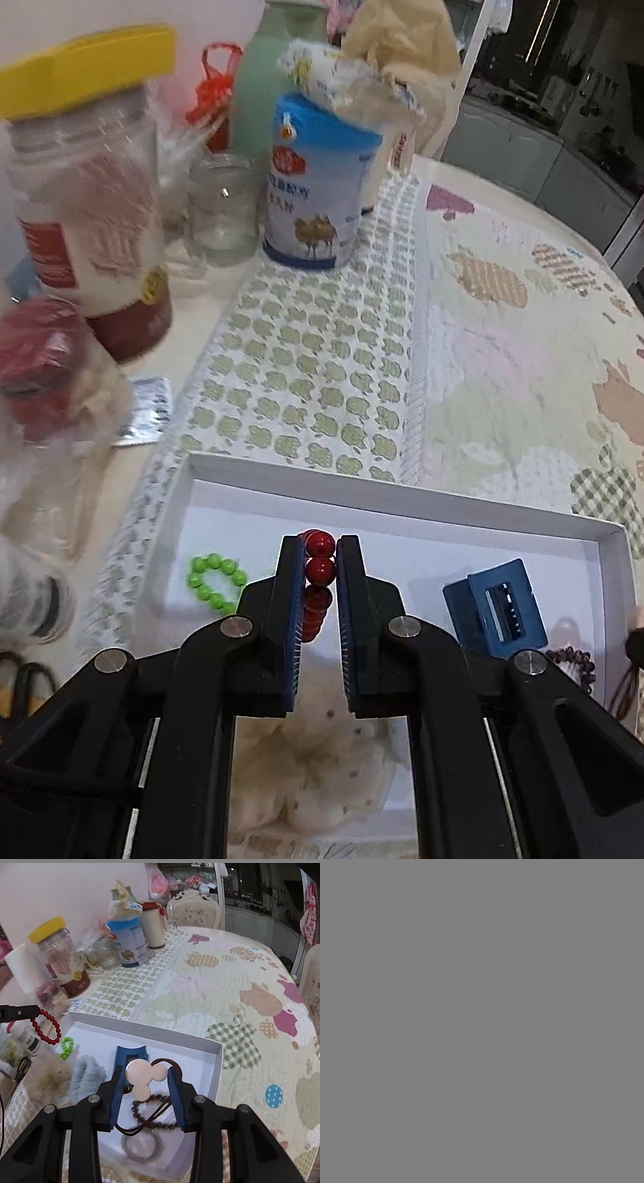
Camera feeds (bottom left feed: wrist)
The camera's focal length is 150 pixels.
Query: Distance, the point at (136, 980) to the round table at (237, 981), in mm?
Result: roughly 282 millimetres
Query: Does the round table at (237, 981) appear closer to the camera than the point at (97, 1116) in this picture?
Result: no
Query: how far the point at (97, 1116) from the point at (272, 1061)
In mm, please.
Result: roughly 284 millimetres
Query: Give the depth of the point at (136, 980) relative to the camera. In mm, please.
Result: roughly 410 millimetres
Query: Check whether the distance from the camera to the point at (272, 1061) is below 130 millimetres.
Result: no
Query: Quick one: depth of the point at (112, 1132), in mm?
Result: roughly 171 millimetres
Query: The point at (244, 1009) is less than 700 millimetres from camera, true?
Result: yes
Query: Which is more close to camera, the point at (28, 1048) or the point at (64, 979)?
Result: the point at (28, 1048)
